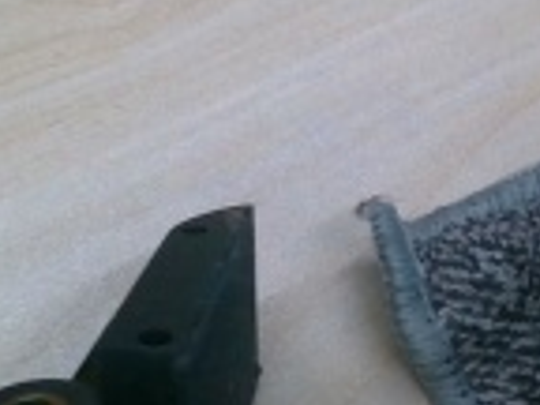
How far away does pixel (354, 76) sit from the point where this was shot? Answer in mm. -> Depth: 134 mm.
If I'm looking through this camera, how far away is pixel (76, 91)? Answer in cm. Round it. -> I'd say 13 cm.
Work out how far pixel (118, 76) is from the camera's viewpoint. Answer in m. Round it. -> Estimated at 0.13 m.
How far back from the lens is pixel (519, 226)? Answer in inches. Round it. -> It's about 5 in away.
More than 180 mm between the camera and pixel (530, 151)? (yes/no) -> No
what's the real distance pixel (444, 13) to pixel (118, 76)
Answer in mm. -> About 57 mm apart.
